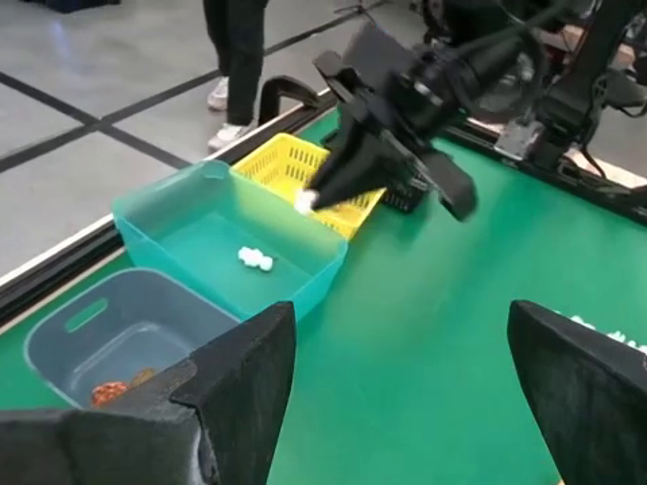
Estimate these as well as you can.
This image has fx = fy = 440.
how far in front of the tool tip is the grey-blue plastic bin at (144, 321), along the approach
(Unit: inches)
9.0 inches
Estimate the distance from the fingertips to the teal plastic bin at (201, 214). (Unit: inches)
16.7 inches
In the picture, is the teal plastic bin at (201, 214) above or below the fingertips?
Above
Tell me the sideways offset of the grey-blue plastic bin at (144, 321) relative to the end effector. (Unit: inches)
Left 7.7 inches
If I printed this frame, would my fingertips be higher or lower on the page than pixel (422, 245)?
Lower
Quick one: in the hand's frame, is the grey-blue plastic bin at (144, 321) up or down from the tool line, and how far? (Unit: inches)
Down 5.1 inches
